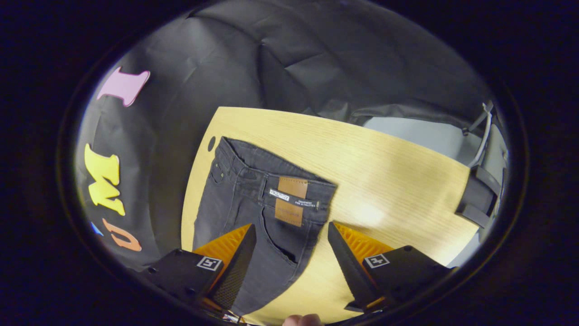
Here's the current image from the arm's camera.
Operator: Let me know the depth of the black cloth wall at (316, 59).
(A) 108.4 cm
(B) 238.4 cm
(C) 524.2 cm
(D) 49.3 cm
Robot: D
Operator: In this picture, how far from the camera is pixel (358, 114)?
(A) 28.2 cm
(B) 48.4 cm
(C) 16.4 cm
(D) 83.1 cm
Robot: D
Operator: Next, the distance between the black cloth wall at (316, 59) and pixel (264, 79).
(A) 27.4 cm
(B) 44.3 cm
Robot: A
Operator: Which is the more faraway one, pixel (185, 127) or pixel (264, 79)?
(A) pixel (264, 79)
(B) pixel (185, 127)
Robot: A
Operator: Tell me the distance from the camera to pixel (386, 79).
(A) 47.1 cm
(B) 216.0 cm
(C) 22.0 cm
(D) 100.8 cm
Robot: A
